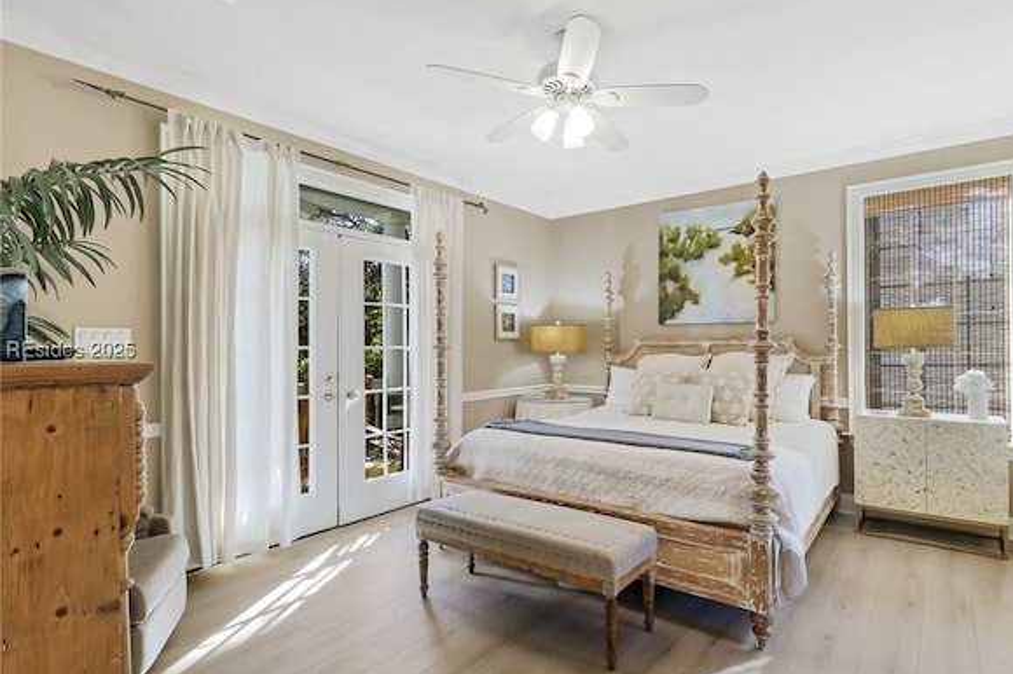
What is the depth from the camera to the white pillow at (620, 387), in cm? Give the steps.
Opposite edges: (624, 366), (617, 407)
Physical span parallel to the image plane ≈ 36.0 cm
Apparent span = sqrt((624 - 617)^2 + (407 - 366)^2) = 42 px
Focal length ≈ 520 px
Depth = focal length * physical span / apparent span = 520 * 36.0 / 42 = 445.7 cm
